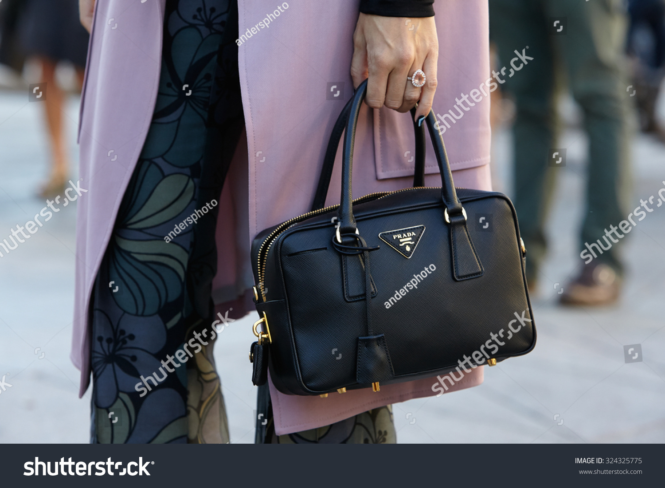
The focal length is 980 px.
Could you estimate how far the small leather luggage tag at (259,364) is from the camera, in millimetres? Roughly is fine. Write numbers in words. One thousand forty millimetres.
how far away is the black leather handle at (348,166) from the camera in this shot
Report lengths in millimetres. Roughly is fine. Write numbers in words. One thousand thirty millimetres.
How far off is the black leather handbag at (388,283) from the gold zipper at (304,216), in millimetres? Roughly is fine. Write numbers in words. One hundred fifteen millimetres.
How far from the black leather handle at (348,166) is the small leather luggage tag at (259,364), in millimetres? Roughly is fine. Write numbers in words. Two hundred thirty millimetres.
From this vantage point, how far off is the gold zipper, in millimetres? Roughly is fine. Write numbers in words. One thousand fifty millimetres.
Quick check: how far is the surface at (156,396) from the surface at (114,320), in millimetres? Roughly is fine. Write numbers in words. One hundred millimetres.
